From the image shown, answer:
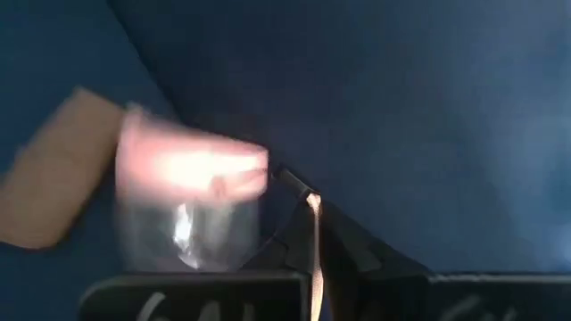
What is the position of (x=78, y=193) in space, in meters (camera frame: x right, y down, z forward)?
(-0.146, 0.022, 0.201)

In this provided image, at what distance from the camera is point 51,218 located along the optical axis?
7.47 inches

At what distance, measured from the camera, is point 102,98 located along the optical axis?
0.211 metres

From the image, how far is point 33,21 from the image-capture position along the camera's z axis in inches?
7.76

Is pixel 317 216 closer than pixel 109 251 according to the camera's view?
Yes

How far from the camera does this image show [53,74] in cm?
20.2

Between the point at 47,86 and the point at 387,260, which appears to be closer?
the point at 387,260

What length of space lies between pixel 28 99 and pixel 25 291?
5.22 inches

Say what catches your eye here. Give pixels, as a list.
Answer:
- thin pale strip (317,285)
- pink roll (192,193)

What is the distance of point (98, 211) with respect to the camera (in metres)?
0.224

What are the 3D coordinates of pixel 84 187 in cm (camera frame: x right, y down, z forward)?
(-14.3, 1.8, 20.4)

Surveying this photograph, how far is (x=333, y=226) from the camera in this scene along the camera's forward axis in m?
0.082

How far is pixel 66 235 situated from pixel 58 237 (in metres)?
0.015

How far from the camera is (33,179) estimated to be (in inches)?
7.13

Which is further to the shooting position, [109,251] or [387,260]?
[109,251]

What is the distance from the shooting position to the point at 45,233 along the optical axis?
0.188 m

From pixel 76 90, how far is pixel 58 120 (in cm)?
3.2

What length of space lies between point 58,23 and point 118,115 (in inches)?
2.92
